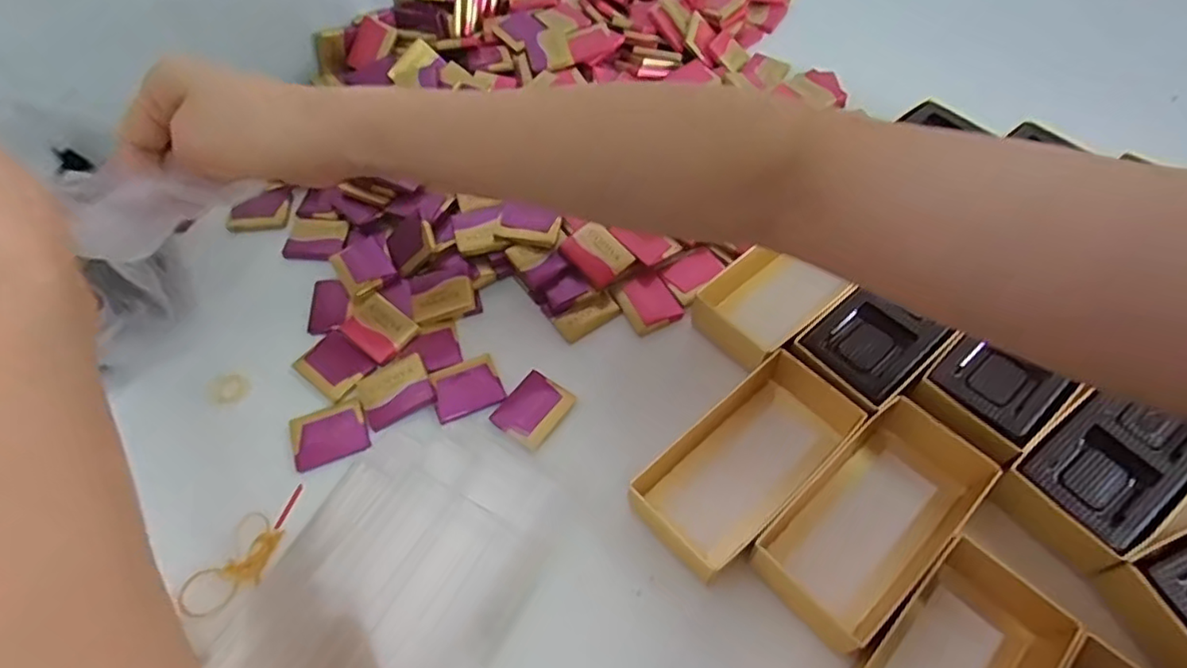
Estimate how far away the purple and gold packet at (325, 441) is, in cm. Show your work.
Edge pixels: (291, 448), (366, 423)
Real size ≈ 4.3 cm
Size in pixels = √((366 - 291)² + (448 - 423)²) = 79 px
Focal length ≈ 620 px
Depth = focal length · real size / size in pixels = 620 · 4.3 / 79 = 33.7 cm
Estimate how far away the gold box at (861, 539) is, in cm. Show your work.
Edge pixels: (948, 427), (796, 615)
Real size ≈ 11.8 cm
Size in pixels = √((948 - 796)² + (615 - 427)²) = 242 px
Depth = focal length · real size / size in pixels = 620 · 11.8 / 242 = 30.2 cm
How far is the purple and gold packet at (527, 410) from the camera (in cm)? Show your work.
Edge pixels: (554, 381), (509, 436)
Real size ≈ 4.0 cm
Size in pixels = √((554 - 509)² + (436 - 381)²) = 71 px
Depth = focal length · real size / size in pixels = 620 · 4.0 / 71 = 34.9 cm
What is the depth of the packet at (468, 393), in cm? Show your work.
Edge pixels: (434, 403), (500, 378)
Real size ≈ 4.0 cm
Size in pixels = √((500 - 434)² + (403 - 378)²) = 71 px
Depth = focal length · real size / size in pixels = 620 · 4.0 / 71 = 34.9 cm
